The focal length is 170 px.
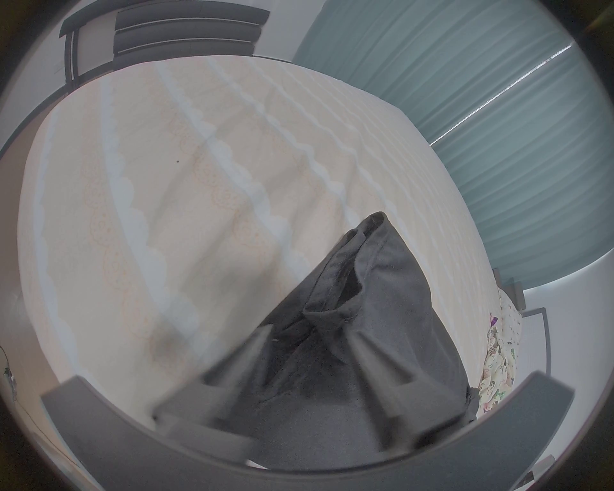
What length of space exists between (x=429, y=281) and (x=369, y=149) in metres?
0.228

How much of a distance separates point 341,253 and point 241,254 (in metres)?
0.077

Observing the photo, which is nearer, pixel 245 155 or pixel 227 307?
pixel 227 307

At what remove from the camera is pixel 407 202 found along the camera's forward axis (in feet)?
0.779

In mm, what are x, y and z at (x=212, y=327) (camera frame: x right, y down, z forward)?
(-50, 43, 76)

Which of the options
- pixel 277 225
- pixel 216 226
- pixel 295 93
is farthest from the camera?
pixel 295 93

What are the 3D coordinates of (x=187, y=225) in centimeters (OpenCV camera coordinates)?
(-7.0, -1.2, 8.5)

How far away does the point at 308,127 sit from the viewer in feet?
0.603

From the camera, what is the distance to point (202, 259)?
0.084 meters

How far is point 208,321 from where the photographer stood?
0.076m

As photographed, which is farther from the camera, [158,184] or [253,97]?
[253,97]

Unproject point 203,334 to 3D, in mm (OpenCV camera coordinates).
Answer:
(-54, 47, 72)

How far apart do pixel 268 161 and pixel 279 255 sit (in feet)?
0.267

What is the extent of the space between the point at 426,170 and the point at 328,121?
380 mm

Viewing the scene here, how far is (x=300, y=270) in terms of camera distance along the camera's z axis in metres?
0.113

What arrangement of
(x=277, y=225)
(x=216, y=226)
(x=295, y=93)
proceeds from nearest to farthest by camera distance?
1. (x=216, y=226)
2. (x=277, y=225)
3. (x=295, y=93)

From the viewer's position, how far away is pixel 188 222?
0.281ft

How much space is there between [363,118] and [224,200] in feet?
1.232

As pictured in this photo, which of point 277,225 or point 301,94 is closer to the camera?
point 277,225

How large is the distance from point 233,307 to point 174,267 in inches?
1.56

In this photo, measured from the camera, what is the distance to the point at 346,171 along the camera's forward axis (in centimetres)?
18.1

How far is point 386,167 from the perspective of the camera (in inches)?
9.74

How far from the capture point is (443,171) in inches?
25.47
